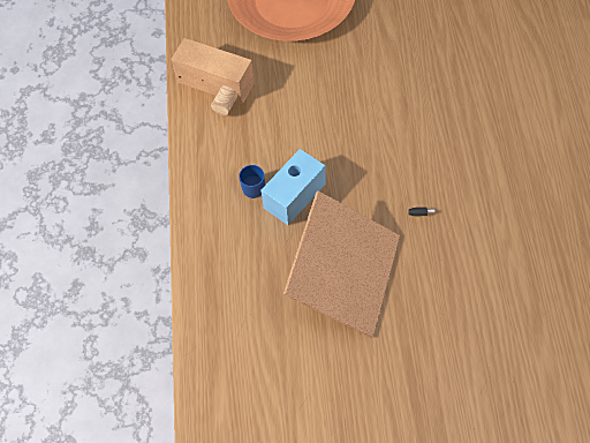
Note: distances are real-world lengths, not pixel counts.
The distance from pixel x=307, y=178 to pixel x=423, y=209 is 168 mm.
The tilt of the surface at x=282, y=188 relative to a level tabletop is 0 degrees.
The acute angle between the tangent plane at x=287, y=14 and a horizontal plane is 0 degrees.
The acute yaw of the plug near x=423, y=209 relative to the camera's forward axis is 88 degrees.
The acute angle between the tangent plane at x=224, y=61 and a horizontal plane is 0 degrees.
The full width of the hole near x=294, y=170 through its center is 18 mm.
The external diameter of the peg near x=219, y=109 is 28 mm.
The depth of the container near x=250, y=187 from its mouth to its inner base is 28 mm.
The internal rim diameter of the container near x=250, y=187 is 33 mm.
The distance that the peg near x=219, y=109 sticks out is 33 mm.
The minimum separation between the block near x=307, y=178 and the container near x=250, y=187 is 14 mm.
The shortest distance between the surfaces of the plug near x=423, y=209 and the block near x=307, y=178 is 125 mm.
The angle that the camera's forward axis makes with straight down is 28 degrees.
